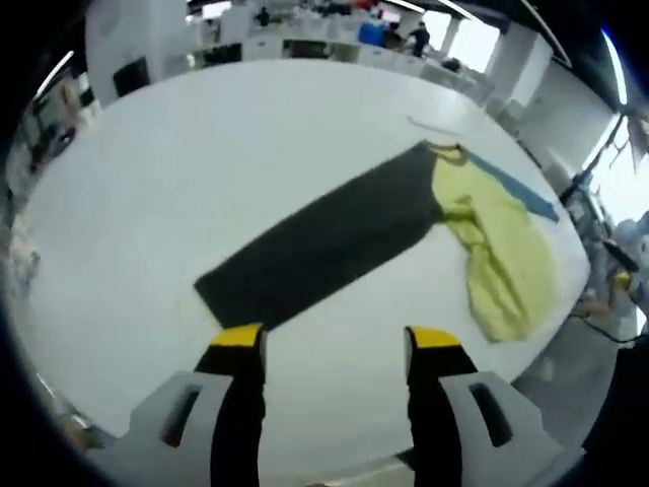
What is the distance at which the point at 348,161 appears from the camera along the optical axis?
1.091ft

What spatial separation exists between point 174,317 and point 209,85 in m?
0.685

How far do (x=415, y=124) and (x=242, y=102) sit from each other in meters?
0.432

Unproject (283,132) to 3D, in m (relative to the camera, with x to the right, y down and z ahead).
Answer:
(-0.091, -0.192, 0.353)

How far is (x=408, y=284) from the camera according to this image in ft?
0.776

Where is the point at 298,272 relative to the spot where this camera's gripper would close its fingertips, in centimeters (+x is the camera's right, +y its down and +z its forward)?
(-3.3, -1.5, 9.6)

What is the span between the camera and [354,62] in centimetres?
175.6

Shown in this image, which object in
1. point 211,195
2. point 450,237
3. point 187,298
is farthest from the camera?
point 450,237

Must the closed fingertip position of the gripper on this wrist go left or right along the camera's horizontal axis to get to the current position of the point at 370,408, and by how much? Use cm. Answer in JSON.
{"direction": "right", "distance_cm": 3.9}

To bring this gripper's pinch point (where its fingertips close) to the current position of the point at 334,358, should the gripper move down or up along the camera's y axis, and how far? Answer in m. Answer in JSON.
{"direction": "down", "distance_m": 0.065}

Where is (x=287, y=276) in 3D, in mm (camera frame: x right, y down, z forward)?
(-47, 40, 216)

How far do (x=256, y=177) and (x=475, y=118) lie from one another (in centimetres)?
94.5

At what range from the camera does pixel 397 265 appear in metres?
0.248

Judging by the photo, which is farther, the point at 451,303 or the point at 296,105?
the point at 296,105

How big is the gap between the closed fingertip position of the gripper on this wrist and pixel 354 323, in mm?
91

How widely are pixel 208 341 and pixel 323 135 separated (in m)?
0.365

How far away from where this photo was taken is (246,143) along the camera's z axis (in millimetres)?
323

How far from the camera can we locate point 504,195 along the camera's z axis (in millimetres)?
380

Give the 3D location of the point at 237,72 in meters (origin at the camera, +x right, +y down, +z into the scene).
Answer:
(-0.346, -0.598, 0.553)

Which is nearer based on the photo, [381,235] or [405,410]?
[405,410]

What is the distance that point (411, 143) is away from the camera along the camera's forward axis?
1.335 ft

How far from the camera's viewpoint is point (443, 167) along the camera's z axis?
37.3 centimetres

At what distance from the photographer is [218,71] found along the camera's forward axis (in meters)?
0.569

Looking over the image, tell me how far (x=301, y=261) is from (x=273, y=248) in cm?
3.5

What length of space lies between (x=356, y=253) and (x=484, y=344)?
213 mm

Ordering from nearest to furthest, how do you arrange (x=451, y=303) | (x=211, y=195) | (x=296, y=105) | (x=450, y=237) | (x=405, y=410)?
(x=405, y=410) < (x=451, y=303) < (x=211, y=195) < (x=450, y=237) < (x=296, y=105)

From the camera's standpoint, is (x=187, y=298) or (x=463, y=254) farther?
(x=463, y=254)
